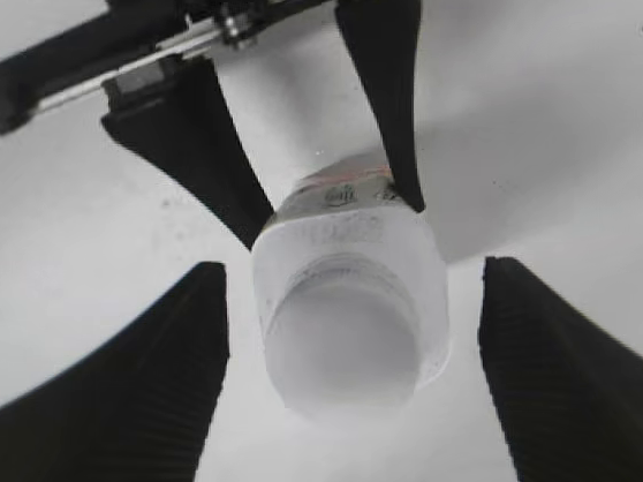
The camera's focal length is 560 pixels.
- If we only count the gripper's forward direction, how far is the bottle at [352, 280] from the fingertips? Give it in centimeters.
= 1.5
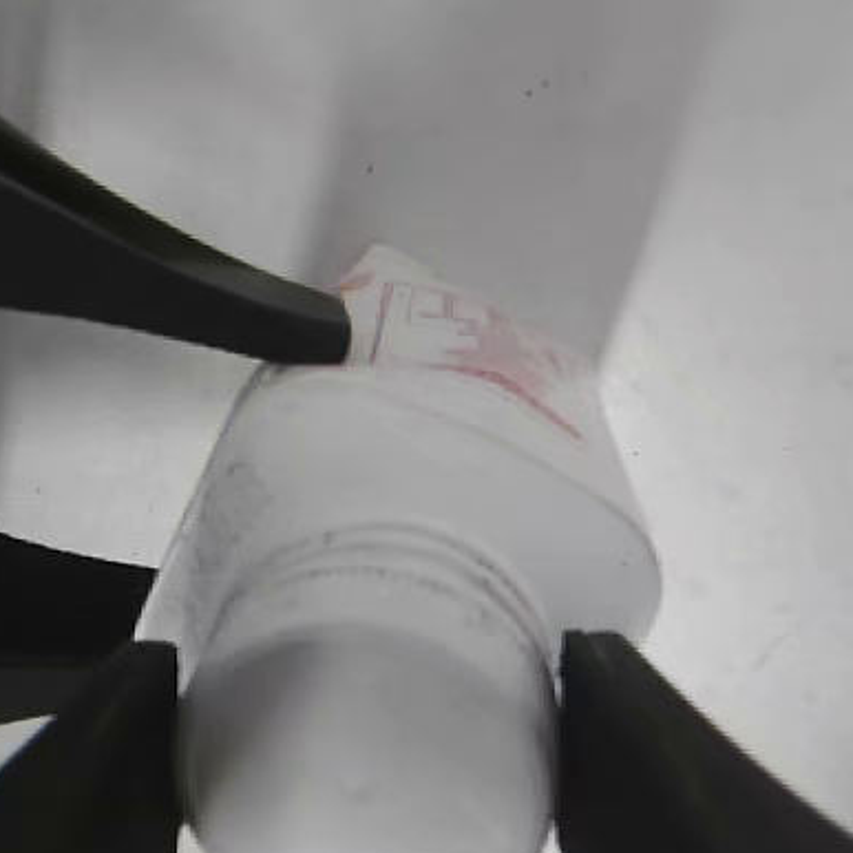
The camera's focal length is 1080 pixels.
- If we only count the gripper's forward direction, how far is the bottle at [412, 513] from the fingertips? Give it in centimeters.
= 0.8
